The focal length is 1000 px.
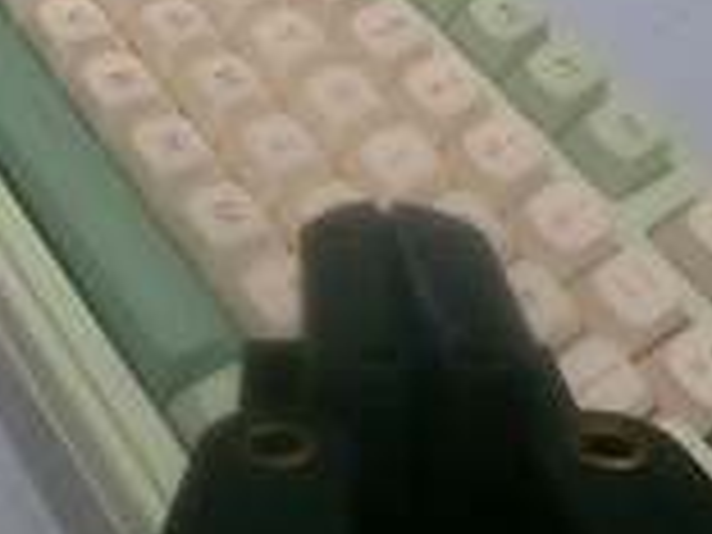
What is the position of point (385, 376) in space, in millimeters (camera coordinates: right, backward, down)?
(2, -82, 9)

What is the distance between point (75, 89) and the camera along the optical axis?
0.632 ft

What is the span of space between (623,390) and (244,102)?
90 millimetres

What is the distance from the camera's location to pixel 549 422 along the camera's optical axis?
7.8 cm

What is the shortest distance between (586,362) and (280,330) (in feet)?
0.179

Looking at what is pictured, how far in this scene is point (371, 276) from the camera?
0.096 metres

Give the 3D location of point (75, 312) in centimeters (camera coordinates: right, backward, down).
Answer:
(-4.9, -17.0, 0.8)

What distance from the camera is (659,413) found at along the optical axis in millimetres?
181

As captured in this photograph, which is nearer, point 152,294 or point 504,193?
point 152,294

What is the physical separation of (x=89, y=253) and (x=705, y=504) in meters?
0.124

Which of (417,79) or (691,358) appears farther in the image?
(417,79)

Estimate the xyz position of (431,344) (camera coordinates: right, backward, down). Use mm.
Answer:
(6, -84, 7)

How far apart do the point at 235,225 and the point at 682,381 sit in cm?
8.4

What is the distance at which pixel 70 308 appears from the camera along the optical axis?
170 mm

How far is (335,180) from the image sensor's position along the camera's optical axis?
0.625 feet

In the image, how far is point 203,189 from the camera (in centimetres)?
18.5

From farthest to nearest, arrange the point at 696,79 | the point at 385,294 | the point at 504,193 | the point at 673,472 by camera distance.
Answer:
the point at 696,79, the point at 504,193, the point at 385,294, the point at 673,472

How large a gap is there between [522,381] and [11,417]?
12.5 cm

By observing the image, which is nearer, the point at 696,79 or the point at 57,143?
the point at 57,143

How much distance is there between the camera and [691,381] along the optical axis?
178 mm

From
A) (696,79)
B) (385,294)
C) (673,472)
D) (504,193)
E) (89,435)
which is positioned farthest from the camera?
(696,79)

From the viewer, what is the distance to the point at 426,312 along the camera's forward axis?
88 mm

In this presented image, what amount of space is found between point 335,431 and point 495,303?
24 mm
